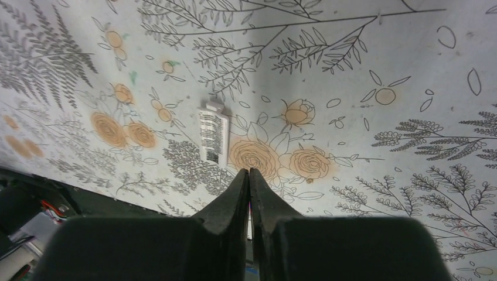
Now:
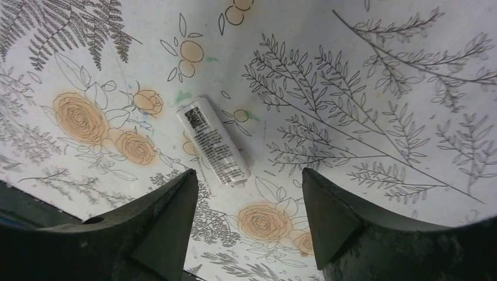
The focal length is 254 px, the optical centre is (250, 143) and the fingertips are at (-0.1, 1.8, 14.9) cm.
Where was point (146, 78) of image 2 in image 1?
[111, 76]
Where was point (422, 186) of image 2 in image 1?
[350, 36]
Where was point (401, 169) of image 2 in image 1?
[312, 31]
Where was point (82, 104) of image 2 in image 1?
[102, 118]
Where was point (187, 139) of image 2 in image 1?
[157, 109]
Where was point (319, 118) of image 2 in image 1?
[209, 31]
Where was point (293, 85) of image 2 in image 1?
[174, 16]
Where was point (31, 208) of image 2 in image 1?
[131, 212]
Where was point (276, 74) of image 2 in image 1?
[159, 16]
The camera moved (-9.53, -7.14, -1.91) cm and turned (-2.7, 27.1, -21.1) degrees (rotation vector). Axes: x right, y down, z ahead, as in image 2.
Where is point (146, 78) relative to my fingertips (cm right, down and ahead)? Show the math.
In image 1: (111, 76)
Lens distortion: small
Without the rotation = (111, 76) rotated by (2.7, -27.1, 21.1) degrees = (-59, -74)
Parallax in x = -59 − 146 = -205 px
Pixels from centre = -59 − 250 = -309 px
Depth = (focal length × move right − pixels from centre × move ahead) / parallax = (254 × (-9.53) − (-309) × (-1.91)) / (-205) = (-2420.62 − 590.19) / (-205) = -3010.81 / (-205) = 14.7 cm
Right of the camera = (x − centre x) × depth / focal length = (146 − 250) × 14.7 / 254 = -6.0 cm
Down from the camera = (y − centre y) × depth / focal length = (78 − 143) × 14.7 / 254 = -3.8 cm
Offset = (right, down, depth) − fingertips = (-6.0, -3.8, 14.7) − (-0.1, 1.8, 14.9) = (-5.9, -5.6, -0.2) cm
Between the fingers? no
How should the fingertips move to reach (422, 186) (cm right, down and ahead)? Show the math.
In image 1: (350, 36)
Lens distortion: small
Without the rotation = (350, 36) rotated by (2.7, -27.1, 21.1) degrees = (259, 52)
Parallax in x = 259 − 422 = -163 px
Pixels from centre = 259 − 250 = 9 px
Depth = (focal length × move right − pixels from centre × move ahead) / parallax = (254 × (-9.53) − 9 × (-1.91)) / (-163) = (-2420.62 − (-17.19)) / (-163) = -2403.43 / (-163) = 14.7 cm
Right of the camera = (x − centre x) × depth / focal length = (422 − 250) × 14.7 / 254 = 10.0 cm
Down from the camera = (y − centre y) × depth / focal length = (186 − 143) × 14.7 / 254 = 2.5 cm
Offset = (right, down, depth) − fingertips = (10.0, 2.5, 14.7) − (-0.1, 1.8, 14.9) = (10.1, 0.7, -0.2) cm
Between the fingers? no
